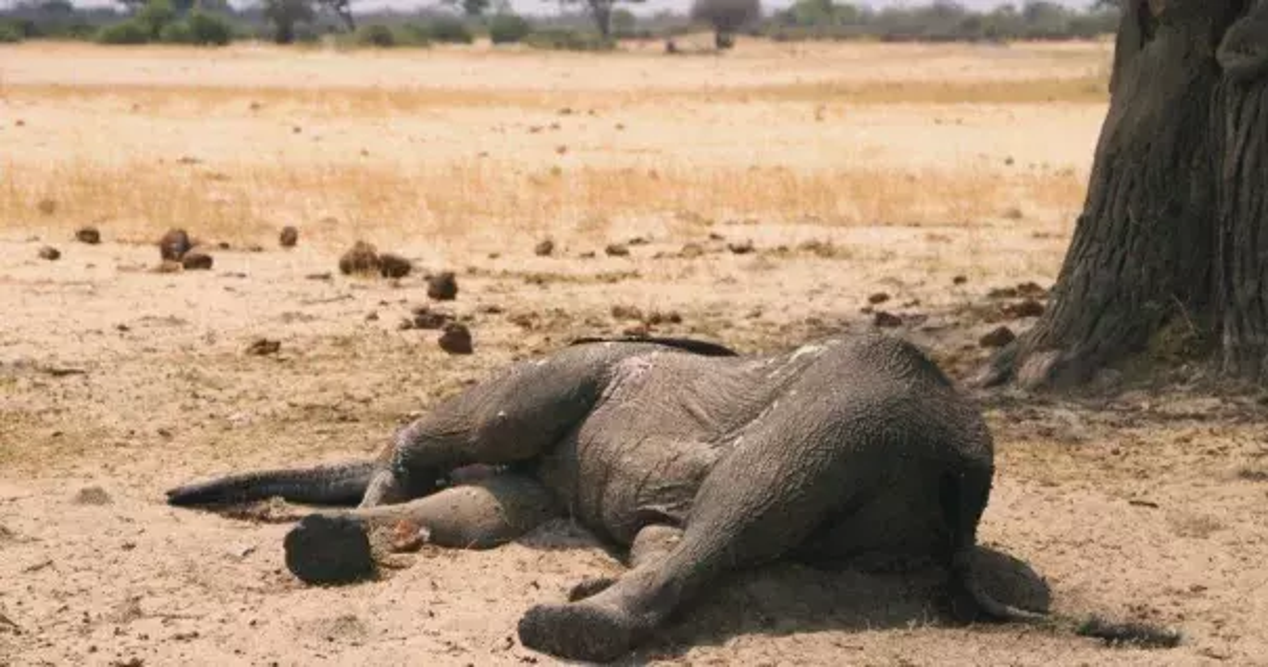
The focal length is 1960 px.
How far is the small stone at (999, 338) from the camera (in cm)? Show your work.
Edges: (982, 347), (1012, 330)
True size ≈ 17.2 cm
Size in pixels = √((1012 - 982)² + (347 - 330)²) = 34 px
Distance = focal length × true size / size in pixels = 1960 × 17.2 / 34 = 991.5 cm
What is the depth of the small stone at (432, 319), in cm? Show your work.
Edges: (411, 316), (455, 319)
True size ≈ 24.3 cm
Size in pixels = √((455 - 411)² + (319 - 316)²) = 44 px
Distance = focal length × true size / size in pixels = 1960 × 24.3 / 44 = 1082.5 cm
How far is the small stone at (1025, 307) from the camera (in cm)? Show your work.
Edges: (1004, 309), (1045, 306)
True size ≈ 22.5 cm
Size in pixels = √((1045 - 1004)² + (309 - 306)²) = 41 px
Distance = focal length × true size / size in pixels = 1960 × 22.5 / 41 = 1075.6 cm
